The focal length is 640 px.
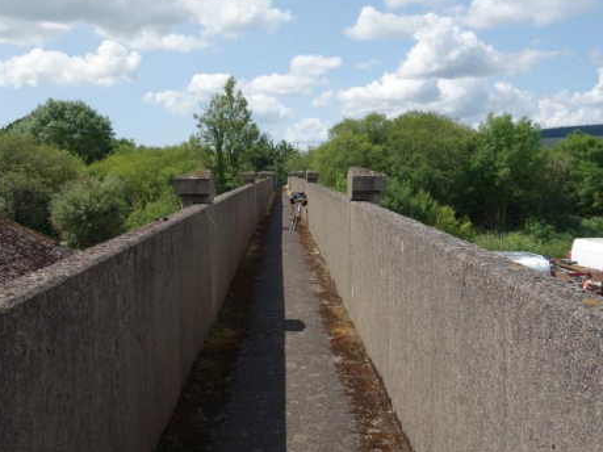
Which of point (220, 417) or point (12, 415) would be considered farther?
point (220, 417)

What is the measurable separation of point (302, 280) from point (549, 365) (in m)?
9.51

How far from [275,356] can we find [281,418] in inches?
66.5

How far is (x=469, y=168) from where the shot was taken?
60.1 m

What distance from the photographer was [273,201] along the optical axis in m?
39.7

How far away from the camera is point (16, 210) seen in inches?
1538

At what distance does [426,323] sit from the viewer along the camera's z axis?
4.33 m

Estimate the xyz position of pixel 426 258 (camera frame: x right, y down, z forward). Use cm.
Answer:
(83, 21, 430)

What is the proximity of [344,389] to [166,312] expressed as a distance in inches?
78.5

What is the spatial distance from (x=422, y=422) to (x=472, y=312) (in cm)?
149

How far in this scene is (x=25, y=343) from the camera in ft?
7.97

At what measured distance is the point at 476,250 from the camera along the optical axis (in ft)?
12.3

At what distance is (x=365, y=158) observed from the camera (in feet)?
140

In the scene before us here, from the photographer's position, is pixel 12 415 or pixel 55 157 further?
pixel 55 157

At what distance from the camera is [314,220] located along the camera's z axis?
17438 mm

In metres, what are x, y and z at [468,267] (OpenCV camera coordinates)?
(0.87, 0.22, 3.39)

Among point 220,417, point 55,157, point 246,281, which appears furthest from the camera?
point 55,157

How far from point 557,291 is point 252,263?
11714 millimetres

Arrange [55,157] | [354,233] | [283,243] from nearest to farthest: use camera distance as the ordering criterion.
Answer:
[354,233] < [283,243] < [55,157]

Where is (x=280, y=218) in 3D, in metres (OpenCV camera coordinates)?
(-0.88, -0.30, 26.26)

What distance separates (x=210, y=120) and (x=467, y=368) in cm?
4301

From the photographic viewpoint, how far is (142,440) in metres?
4.36

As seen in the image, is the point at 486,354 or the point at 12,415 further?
the point at 486,354
